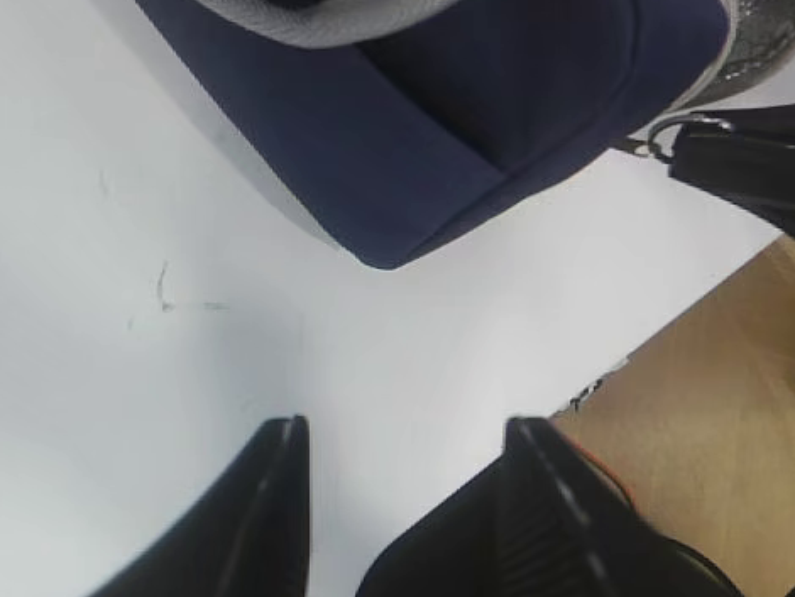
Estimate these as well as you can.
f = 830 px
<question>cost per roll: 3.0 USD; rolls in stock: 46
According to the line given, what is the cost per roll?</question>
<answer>The cost per roll is 3.0 USD.</answer>
<question>Gripper aimed at the point at (410, 100), within 2 cm? True or false?</question>
<answer>False</answer>
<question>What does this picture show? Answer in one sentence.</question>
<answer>It shows a gripper's view of a scuffed white surface with a dark blue fabric-like item on it and a brown area beyond its edge.</answer>
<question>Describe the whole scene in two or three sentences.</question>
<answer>A white surface with a few dark scuff marks fills much of the view, with a navy blue fabric-like item resting on it at the top. A black object with a curved metal piece is at the right edge, and a brown, wood-toned area shows at the lower right. Two dark gripper fingers reach in from the bottom.</answer>
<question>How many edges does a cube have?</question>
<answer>Twelve edges</answer>
<question>How far does the hand need to go straight ahead to be even with the point at (410, 100) (centimetres)?</question>
<answer>14.7</answer>
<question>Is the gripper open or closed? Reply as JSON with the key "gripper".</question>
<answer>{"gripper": "open"}</answer>
